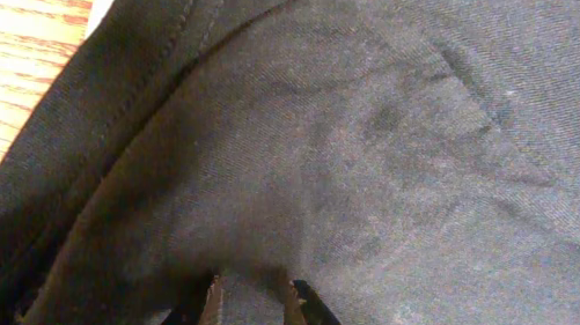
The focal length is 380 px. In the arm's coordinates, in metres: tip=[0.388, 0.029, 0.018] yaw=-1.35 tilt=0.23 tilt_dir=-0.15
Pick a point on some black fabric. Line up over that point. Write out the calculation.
Black fabric: pixel (330, 119)
Spot straight below the gripper: (247, 256)
Error right in the picture ≈ 0.025 m
Error up in the picture ≈ 0.042 m
Picture right, in the arm's axes = (cos(yaw), sin(yaw)) = (cos(-1.35), sin(-1.35)) = (0.219, -0.976)
Picture up, in the arm's axes = (-sin(yaw), cos(yaw)) = (0.976, 0.219)
Move = error right · picture right + error up · picture up = 0.025 · (0.219, -0.976) + 0.042 · (0.976, 0.219) = (0.046, -0.015) m
Target = tip + move = (0.388, 0.029) + (0.046, -0.015) = (0.434, 0.014) m
Distance to move = √(0.046² + (-0.015)²) = 0.048 m
Lined up to begin with (within 0.02 m)? 0.048 ≥ 0.02, so no
